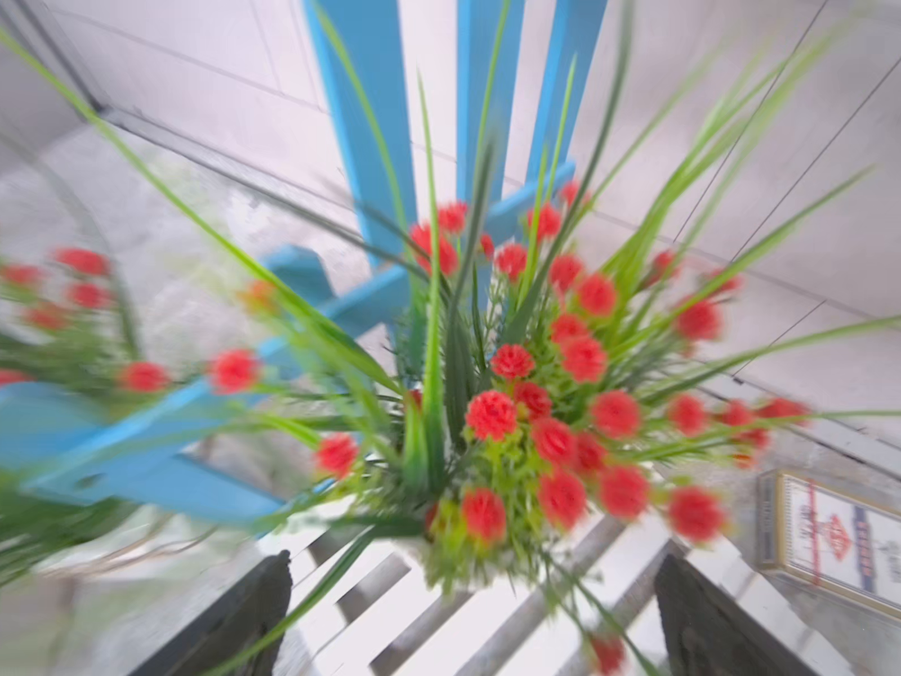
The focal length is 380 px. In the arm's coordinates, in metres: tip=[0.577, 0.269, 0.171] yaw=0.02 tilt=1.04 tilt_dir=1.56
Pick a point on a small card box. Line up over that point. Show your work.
Small card box: at (848, 550)
Going straight down, the gripper lands at: (465, 595)
Gap right in the image ~ 0.224 m
Gap up in the image ~ 0.023 m
Image right, in the arm's axes = (cos(yaw), sin(yaw)) = (cos(0.02), sin(0.02)) = (1.000, 0.020)
Image up, in the arm's axes = (-sin(yaw), cos(yaw)) = (-0.020, 1.000)
Move = gap right * image right + gap up * image up = 0.224 * (1.000, 0.020) + 0.023 * (-0.020, 1.000) = (0.224, 0.027) m
New position = tip + move = (0.577, 0.269) + (0.224, 0.027) = (0.801, 0.296) m
Distance to move = sqrt(0.224**2 + 0.027**2) = 0.226 m
Already lined up (within 0.02 m)? 0.226 >= 0.02, so no
